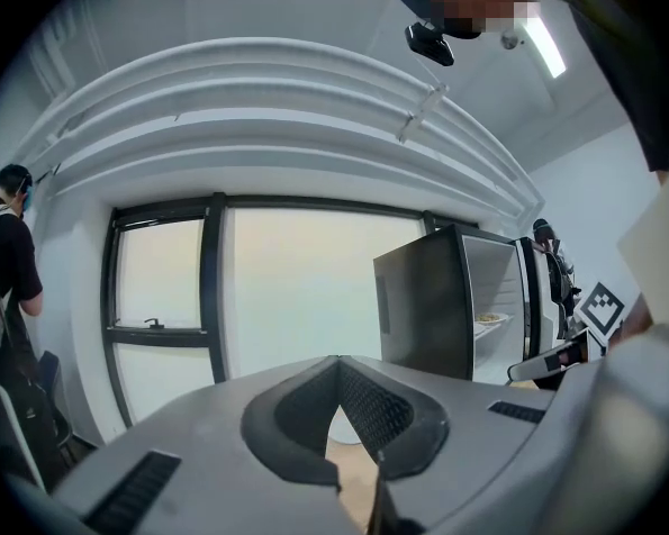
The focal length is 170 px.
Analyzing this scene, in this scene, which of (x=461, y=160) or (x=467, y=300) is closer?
(x=467, y=300)

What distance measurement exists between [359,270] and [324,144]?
2.802ft

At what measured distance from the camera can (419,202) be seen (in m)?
1.273

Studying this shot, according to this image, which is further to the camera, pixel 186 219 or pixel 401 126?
pixel 186 219

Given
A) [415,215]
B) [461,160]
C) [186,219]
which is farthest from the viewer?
[415,215]

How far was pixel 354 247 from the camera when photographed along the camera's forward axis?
47.19 inches

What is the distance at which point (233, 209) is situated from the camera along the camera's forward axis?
1.015 metres

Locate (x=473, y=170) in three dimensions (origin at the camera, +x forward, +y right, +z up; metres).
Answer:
(1.065, 1.147, 0.814)

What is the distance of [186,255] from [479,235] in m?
1.358

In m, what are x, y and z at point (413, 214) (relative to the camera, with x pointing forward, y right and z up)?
(1.384, 0.689, 0.473)

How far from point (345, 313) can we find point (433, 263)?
0.807 meters

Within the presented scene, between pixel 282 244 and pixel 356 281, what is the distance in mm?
553

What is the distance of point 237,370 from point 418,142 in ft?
5.893

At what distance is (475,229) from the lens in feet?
1.076

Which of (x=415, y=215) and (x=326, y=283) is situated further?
(x=415, y=215)

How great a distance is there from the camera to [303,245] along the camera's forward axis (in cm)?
109.9

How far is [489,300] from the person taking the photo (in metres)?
0.504

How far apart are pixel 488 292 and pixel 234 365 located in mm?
1338

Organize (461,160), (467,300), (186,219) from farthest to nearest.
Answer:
1. (461,160)
2. (186,219)
3. (467,300)

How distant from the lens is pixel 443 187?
1.207m

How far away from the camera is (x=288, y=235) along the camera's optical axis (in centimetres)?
108.6

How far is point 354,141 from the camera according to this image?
917 millimetres

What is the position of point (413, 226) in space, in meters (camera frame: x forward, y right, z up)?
(1.398, 0.690, 0.364)
